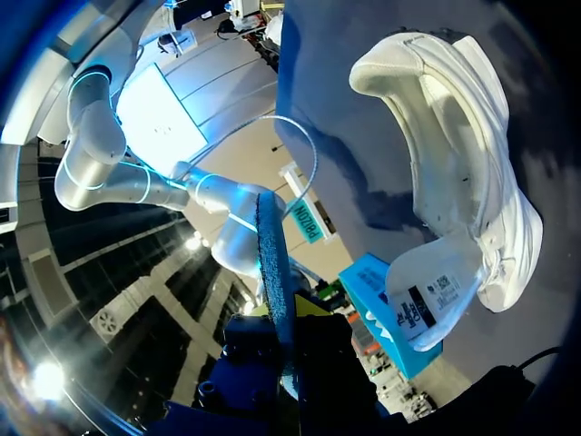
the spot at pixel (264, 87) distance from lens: 1.71 meters.
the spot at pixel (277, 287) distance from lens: 0.07 meters.
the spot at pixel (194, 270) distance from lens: 5.47 meters.
